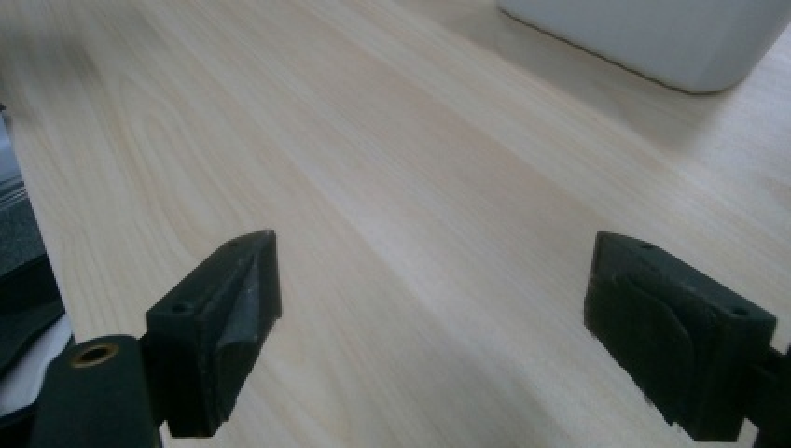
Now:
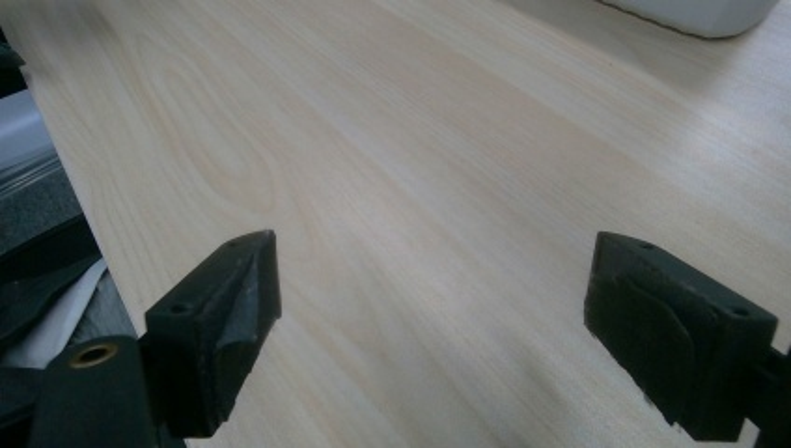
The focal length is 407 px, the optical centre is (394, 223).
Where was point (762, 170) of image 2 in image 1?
[744, 240]
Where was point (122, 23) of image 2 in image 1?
[106, 64]
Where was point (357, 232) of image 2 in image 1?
[329, 301]
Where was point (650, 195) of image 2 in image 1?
hidden
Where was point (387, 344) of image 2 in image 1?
[353, 428]
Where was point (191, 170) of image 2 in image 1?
[165, 227]
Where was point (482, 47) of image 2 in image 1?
[465, 97]
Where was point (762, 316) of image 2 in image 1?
on the gripper
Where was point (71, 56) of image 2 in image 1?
[53, 99]
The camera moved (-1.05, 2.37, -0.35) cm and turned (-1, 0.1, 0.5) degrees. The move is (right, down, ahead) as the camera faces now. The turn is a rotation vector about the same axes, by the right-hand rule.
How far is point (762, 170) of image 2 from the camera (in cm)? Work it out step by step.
In image 1: (744, 240)
Lens distortion: small
Without the rotation = (744, 240) rotated by (1, -0.1, -0.5) degrees = (743, 230)
Disparity in y = 230 - 170 = 60 px
Pixels from centre = 230 - 223 = 7 px
Depth = (focal length * move down - pixels from centre * move ahead) / disparity = (407 * 2.37 - 7 * (-0.35)) / 60 = (964.59 - (-2.45)) / 60 = 967.04 / 60 = 16.1 cm
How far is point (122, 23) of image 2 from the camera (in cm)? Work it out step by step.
In image 1: (106, 64)
Lens distortion: small
Without the rotation = (106, 64) rotated by (1, -0.1, -0.5) degrees = (101, 58)
Disparity in y = 58 - 23 = 35 px
Pixels from centre = 58 - 223 = -165 px
Depth = (focal length * move down - pixels from centre * move ahead) / disparity = (407 * 2.37 - (-165) * (-0.35)) / 35 = (964.59 - 57.75) / 35 = 906.84 / 35 = 25.9 cm
